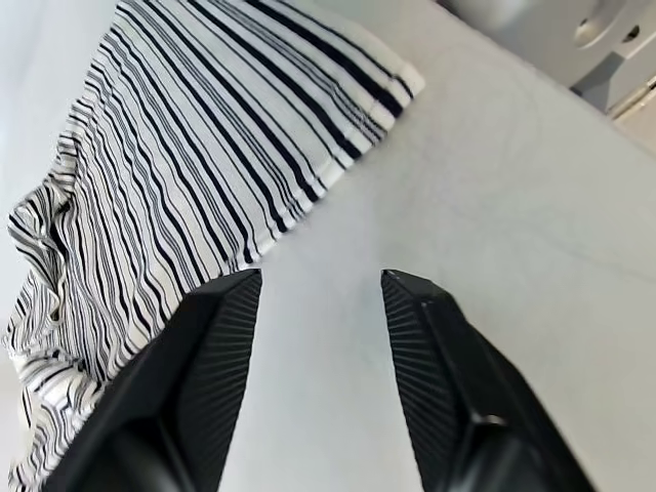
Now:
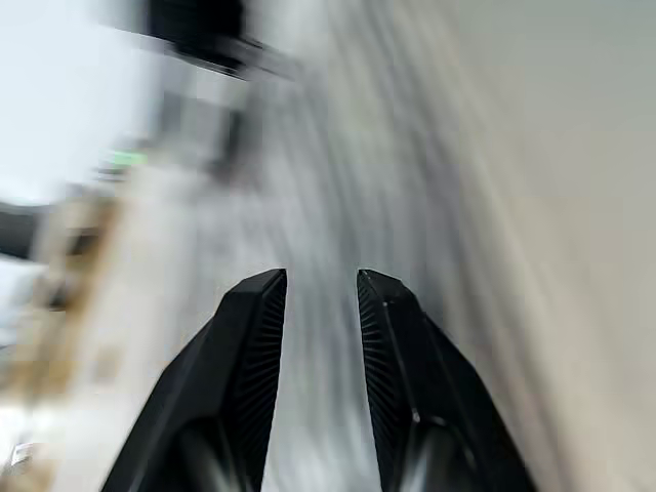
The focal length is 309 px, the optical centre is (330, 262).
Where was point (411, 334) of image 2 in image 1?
on the gripper
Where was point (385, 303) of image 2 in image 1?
on the gripper
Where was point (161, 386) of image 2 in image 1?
on the gripper
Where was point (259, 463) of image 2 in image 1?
on the gripper
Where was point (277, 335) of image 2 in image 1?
on the gripper
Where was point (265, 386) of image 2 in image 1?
on the gripper
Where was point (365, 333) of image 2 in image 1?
on the gripper
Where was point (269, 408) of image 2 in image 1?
on the gripper
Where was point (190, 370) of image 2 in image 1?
on the gripper
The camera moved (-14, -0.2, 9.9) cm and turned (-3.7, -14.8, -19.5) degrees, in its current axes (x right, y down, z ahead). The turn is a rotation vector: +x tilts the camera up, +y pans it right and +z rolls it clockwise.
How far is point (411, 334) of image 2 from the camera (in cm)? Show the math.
Same point in image 1: it moves with the camera, so can't triangulate
Depth by eye ≈ 6.2 cm
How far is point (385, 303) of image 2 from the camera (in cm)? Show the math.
Same point in image 1: it moves with the camera, so can't triangulate
Depth by eye ≈ 6.8 cm
